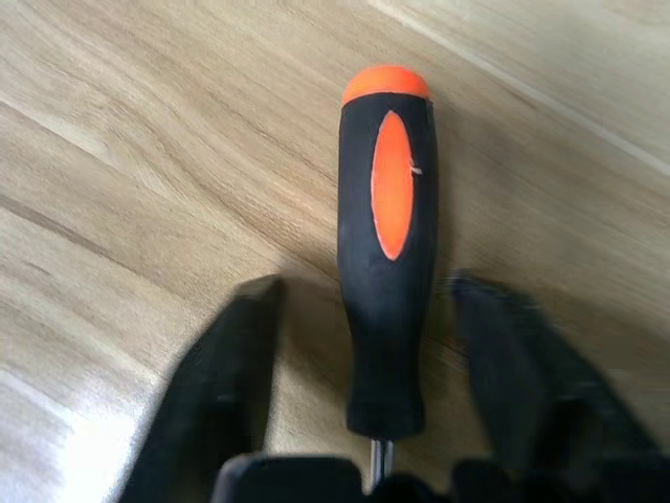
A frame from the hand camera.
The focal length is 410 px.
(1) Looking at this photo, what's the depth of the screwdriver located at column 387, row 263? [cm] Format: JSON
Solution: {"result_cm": 9}
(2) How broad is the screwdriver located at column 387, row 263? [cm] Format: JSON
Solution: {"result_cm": 2}
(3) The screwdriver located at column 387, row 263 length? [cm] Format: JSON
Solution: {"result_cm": 9}
